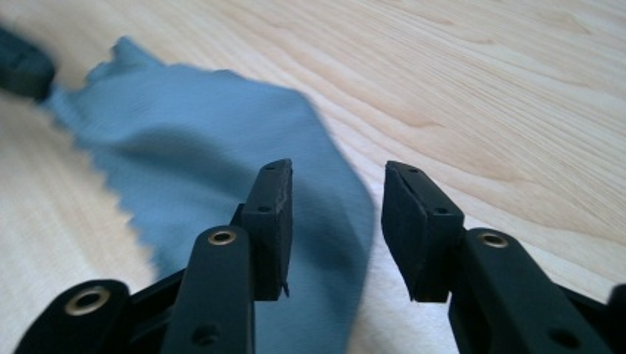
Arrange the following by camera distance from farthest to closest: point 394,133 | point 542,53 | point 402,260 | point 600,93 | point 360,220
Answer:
point 542,53 → point 600,93 → point 394,133 → point 360,220 → point 402,260

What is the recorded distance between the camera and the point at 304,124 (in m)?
0.174

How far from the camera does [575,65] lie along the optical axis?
213mm

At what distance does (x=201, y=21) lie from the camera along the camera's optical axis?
0.237 m

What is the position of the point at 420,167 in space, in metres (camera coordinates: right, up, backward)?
(0.055, 0.005, -0.165)

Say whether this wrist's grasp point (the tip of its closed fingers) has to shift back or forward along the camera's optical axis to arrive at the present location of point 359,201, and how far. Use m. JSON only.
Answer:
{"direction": "forward", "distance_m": 0.037}

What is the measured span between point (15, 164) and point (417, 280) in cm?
20.1

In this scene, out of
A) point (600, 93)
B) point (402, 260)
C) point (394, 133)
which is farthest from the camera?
point (600, 93)

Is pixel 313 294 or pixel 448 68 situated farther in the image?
pixel 448 68

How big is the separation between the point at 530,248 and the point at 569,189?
0.144 ft

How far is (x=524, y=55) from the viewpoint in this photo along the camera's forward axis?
0.219 meters

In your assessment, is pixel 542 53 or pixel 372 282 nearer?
pixel 372 282

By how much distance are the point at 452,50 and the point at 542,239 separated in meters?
0.138

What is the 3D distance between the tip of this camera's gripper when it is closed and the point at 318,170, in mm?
46

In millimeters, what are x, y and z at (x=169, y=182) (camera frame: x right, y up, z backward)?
(-70, -3, -157)

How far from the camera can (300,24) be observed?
0.773 feet

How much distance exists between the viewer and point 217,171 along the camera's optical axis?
15.5 centimetres

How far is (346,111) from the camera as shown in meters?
0.187

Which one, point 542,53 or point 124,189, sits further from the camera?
point 542,53

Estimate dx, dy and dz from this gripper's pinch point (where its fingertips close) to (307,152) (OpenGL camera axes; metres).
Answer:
(-0.011, 0.019, -0.052)

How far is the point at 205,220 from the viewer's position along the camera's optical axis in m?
0.140

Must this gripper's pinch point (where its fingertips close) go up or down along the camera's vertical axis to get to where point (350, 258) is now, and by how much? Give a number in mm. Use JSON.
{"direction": "down", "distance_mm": 29}

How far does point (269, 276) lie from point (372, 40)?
0.199 metres

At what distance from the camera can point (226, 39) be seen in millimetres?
225

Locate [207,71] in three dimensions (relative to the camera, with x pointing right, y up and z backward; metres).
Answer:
(-0.068, 0.068, -0.206)

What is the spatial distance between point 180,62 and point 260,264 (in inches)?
7.19
